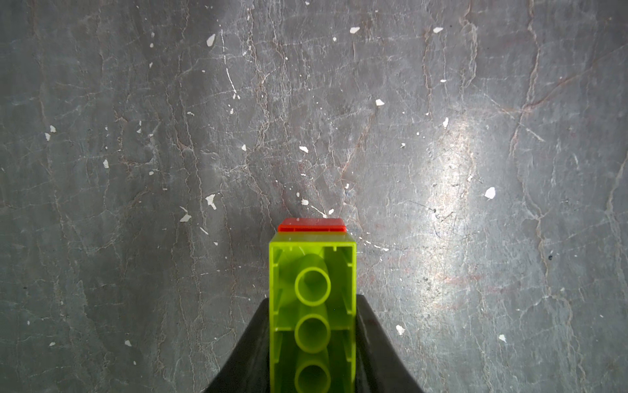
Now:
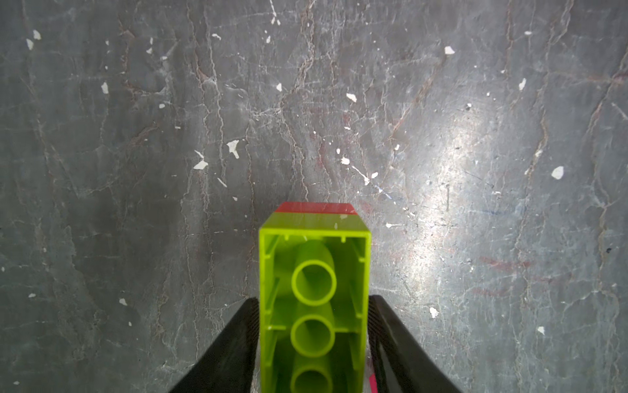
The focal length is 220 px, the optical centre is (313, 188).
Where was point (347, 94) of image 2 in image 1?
[300, 147]
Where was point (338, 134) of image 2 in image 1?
[296, 180]
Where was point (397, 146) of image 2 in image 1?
[347, 185]
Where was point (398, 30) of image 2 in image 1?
[335, 92]
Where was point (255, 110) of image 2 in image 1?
[226, 168]
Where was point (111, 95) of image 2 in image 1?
[110, 168]
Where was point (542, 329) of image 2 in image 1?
[503, 337]
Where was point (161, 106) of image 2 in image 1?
[150, 173]
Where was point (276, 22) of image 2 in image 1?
[236, 97]
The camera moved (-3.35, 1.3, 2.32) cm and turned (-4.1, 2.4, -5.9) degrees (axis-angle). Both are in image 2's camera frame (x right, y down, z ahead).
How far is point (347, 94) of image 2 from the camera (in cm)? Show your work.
Match in image 1: (300, 147)
Lens distortion: small, but non-square pixels can throw off triangulation
Depth: about 13.4 cm
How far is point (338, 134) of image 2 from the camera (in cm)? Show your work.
Match in image 1: (296, 180)
Lens distortion: small
Without the rotation = (296, 180) rotated by (4.1, -2.4, 5.9) degrees = (288, 162)
Disparity in x = 288 - 338 = -50 px
Pixels from centre = 288 - 313 = -25 px
Depth = (focal length * move right - pixels from centre * move ahead) / disparity = (220 * (-3.35) - (-25) * 2.32) / (-50) = (-737 - (-58)) / (-50) = -679 / (-50) = 13.6 cm
